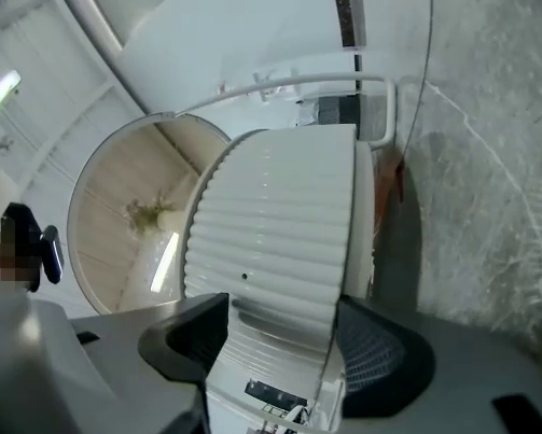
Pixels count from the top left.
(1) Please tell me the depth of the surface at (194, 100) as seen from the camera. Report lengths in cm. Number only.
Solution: 164
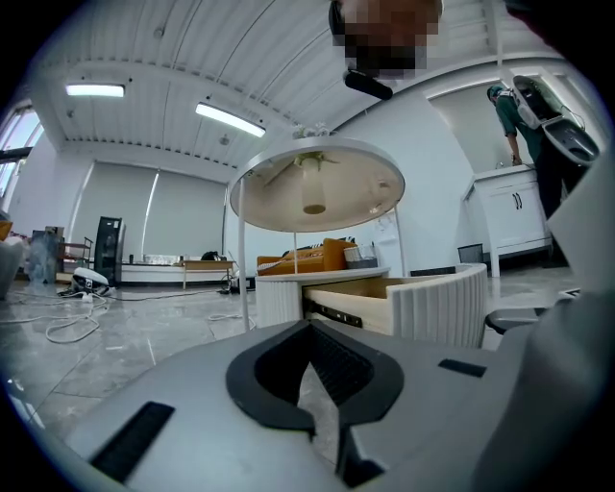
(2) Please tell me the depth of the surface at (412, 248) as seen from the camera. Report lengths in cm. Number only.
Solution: 140
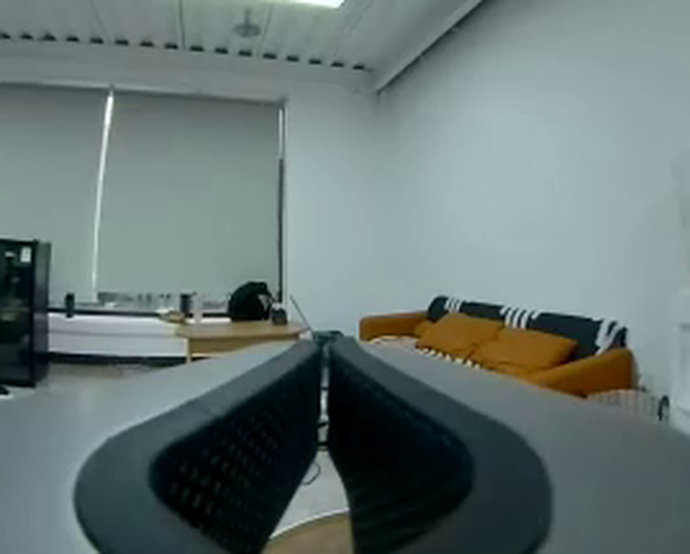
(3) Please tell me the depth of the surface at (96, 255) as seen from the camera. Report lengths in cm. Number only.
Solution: 313
